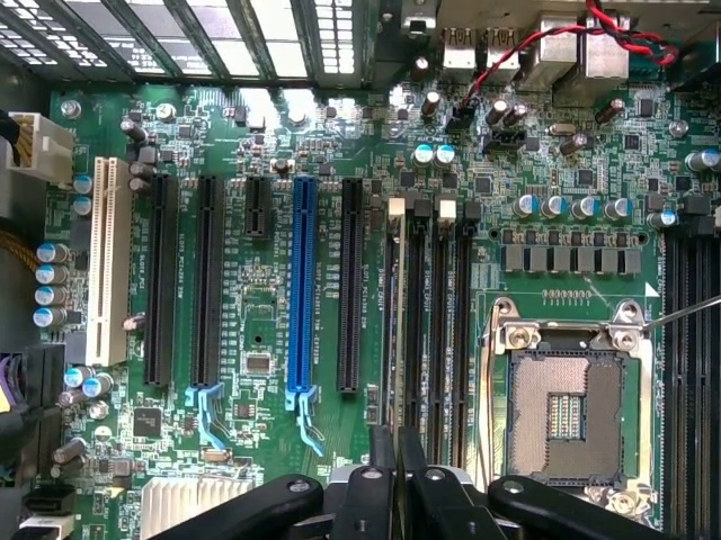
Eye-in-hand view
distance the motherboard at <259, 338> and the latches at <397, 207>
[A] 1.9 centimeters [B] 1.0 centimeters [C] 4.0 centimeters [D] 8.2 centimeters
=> [D]
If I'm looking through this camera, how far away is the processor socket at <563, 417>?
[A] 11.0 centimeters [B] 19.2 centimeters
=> [B]
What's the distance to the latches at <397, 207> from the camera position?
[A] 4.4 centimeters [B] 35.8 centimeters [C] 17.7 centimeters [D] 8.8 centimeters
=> [C]
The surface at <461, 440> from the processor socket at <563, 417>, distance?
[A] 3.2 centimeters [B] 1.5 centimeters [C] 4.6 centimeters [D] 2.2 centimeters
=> [C]
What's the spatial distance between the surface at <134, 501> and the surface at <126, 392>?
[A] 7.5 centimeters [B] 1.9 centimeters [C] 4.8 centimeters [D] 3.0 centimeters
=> [C]
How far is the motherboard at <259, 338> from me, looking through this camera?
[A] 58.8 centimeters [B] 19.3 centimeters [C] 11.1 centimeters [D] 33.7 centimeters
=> [B]
